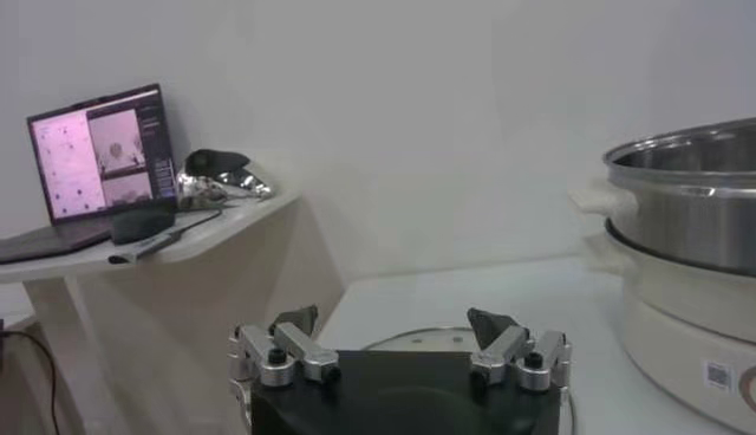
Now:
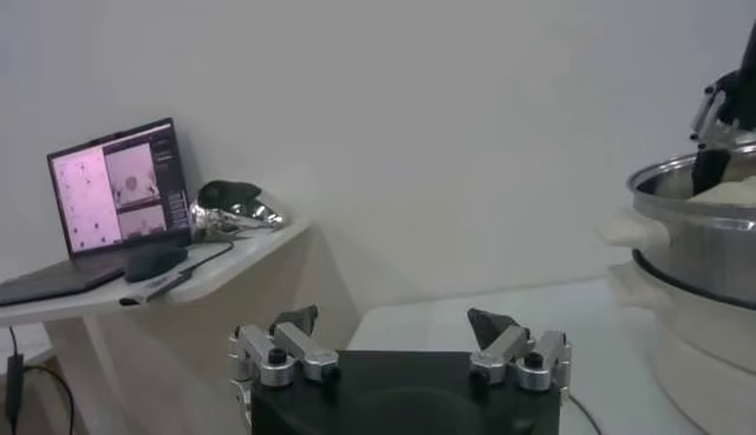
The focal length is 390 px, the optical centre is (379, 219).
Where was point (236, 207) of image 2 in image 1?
[224, 176]
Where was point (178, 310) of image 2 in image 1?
[163, 279]
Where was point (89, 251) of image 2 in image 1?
[71, 217]
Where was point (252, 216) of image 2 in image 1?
[240, 186]
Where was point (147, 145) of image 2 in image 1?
[132, 112]
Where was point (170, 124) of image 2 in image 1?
[157, 90]
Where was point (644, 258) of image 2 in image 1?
[614, 227]
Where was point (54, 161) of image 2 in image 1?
[35, 124]
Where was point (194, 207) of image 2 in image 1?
[181, 176]
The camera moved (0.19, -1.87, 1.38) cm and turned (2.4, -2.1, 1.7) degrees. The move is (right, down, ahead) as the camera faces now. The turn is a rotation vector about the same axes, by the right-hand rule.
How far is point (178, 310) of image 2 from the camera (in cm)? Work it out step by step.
Match in image 1: (163, 279)
Lens distortion: small
Without the rotation = (163, 279) rotated by (-2.4, 2.1, -1.7) degrees = (182, 301)
Shift in y = 301 - 310 = -9 px, too small to triangulate
Depth by eye ≈ 92.1 cm
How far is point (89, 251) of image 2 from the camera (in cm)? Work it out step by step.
Match in image 1: (71, 217)
Lens distortion: small
Without the rotation = (71, 217) rotated by (-2.4, 2.1, -1.7) degrees = (94, 242)
Shift in y = 242 - 251 = -9 px, too small to triangulate
Depth by eye ≈ 87.7 cm
